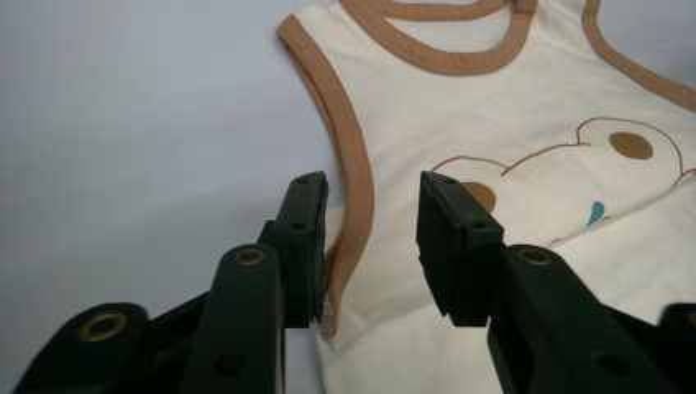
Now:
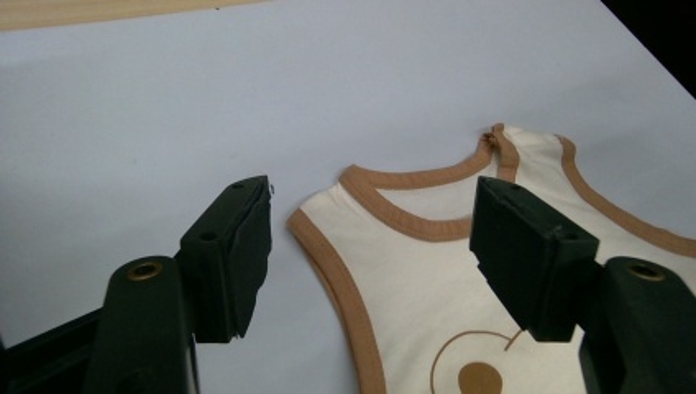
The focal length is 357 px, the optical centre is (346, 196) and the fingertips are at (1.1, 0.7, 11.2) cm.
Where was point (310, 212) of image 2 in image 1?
[303, 19]
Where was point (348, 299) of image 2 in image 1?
[339, 112]
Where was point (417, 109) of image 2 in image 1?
out of view
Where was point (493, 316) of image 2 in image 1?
[492, 147]
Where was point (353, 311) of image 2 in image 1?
[344, 122]
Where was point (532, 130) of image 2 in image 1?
out of view
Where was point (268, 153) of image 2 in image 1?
out of view
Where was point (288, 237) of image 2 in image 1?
[275, 40]
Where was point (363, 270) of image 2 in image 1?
[358, 86]
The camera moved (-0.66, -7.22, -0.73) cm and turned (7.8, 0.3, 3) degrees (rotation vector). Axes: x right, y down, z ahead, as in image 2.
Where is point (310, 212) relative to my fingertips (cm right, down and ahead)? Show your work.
Match in image 1: (303, 19)
Lens distortion: small
With the camera's turn undone = (303, 19) rotated by (-7.8, -0.3, -3) degrees = (296, 78)
Disparity in y = 78 - 212 = -134 px
Pixels from centre = 78 - 196 = -118 px
Depth = (focal length * move down - pixels from centre * move ahead) / disparity = (357 * (-7.22) - (-118) * (-0.73)) / (-134) = (-2577.54 - 86.14) / (-134) = -2663.68 / (-134) = 19.9 cm
Right of the camera = (x - centre x) * depth / focal length = (310 - 346) * 19.9 / 357 = -2.0 cm
Down from the camera = (y - centre y) * depth / focal length = (212 - 196) * 19.9 / 357 = 0.9 cm
From the fingertips = (right, down, depth) - fingertips = (-2.0, 0.9, 19.9) - (1.1, 0.7, 11.2) = (-3.1, 0.2, 8.7) cm
Between the fingers? no
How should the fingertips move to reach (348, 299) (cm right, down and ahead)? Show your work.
Match in image 1: (339, 112)
Lens distortion: small
With the camera's turn undone = (339, 112) rotated by (-7.8, -0.3, -3) degrees = (334, 162)
Disparity in y = 162 - 299 = -137 px
Pixels from centre = 162 - 196 = -34 px
Depth = (focal length * move down - pixels from centre * move ahead) / disparity = (357 * (-7.22) - (-34) * (-0.73)) / (-137) = (-2577.54 - 24.82) / (-137) = -2602.36 / (-137) = 19.0 cm
Right of the camera = (x - centre x) * depth / focal length = (348 - 346) * 19.0 / 357 = 0.1 cm
Down from the camera = (y - centre y) * depth / focal length = (299 - 196) * 19.0 / 357 = 5.5 cm
From the fingertips = (right, down, depth) - fingertips = (0.1, 5.5, 19.0) - (1.1, 0.7, 11.2) = (-1.0, 4.8, 7.8) cm
Between the fingers? no
